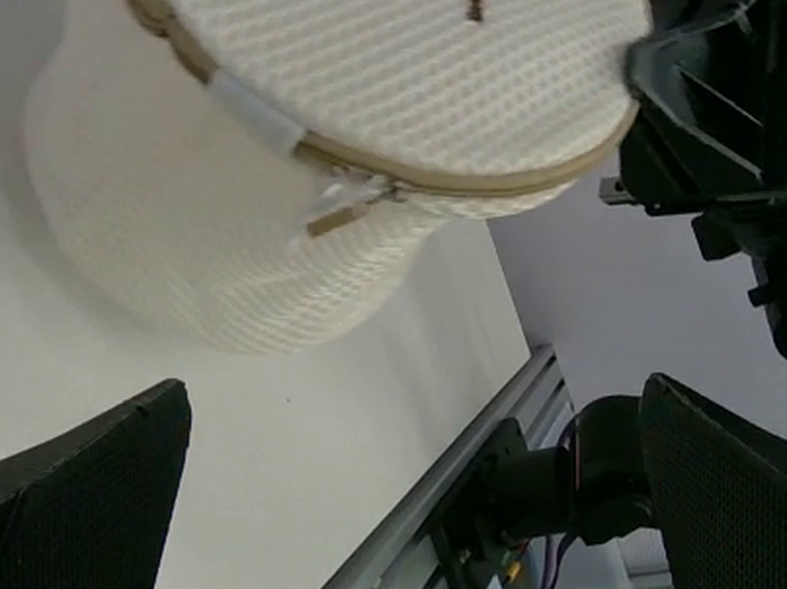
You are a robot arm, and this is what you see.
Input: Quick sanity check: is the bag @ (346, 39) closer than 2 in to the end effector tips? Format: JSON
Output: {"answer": false}
